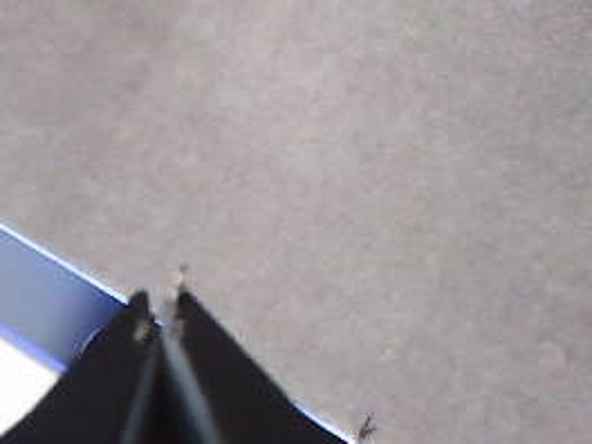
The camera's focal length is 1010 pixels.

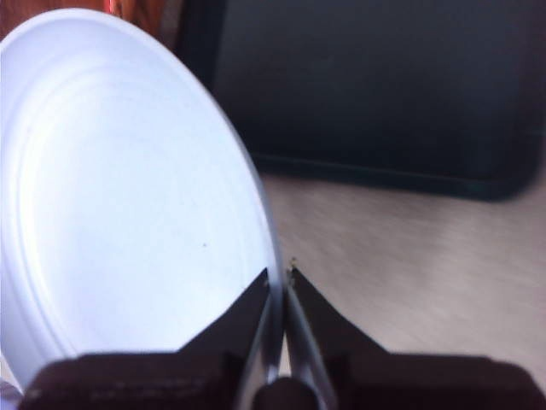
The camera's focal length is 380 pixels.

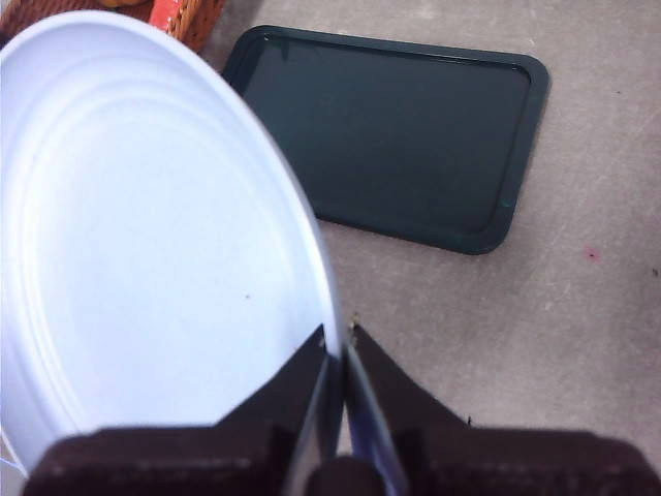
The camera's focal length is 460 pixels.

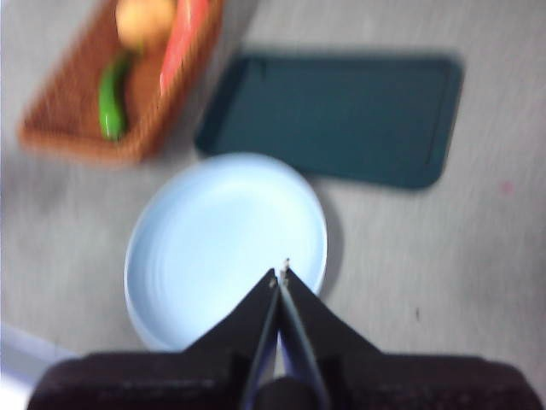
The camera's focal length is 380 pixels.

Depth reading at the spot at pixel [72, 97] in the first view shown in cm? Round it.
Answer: The camera is 43 cm from the spot at pixel [72, 97] in the first view shown.
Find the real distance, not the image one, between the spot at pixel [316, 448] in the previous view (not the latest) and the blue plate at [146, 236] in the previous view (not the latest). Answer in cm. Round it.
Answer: They're about 11 cm apart.
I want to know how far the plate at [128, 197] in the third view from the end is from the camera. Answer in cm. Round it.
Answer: 17 cm.
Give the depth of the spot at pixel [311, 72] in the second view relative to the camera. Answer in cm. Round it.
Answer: About 27 cm from the camera.
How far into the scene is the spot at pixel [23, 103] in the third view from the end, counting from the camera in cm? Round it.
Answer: 18 cm from the camera.
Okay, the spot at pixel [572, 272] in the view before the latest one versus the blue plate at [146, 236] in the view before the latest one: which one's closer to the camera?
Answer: The blue plate at [146, 236] in the view before the latest one is in front.
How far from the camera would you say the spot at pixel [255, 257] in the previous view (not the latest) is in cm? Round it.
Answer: Approximately 15 cm.
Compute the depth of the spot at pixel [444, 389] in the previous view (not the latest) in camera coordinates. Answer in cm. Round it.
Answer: 30 cm.
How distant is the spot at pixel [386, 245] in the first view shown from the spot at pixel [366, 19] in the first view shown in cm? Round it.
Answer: About 9 cm apart.
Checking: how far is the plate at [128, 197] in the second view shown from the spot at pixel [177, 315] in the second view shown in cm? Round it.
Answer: About 6 cm apart.
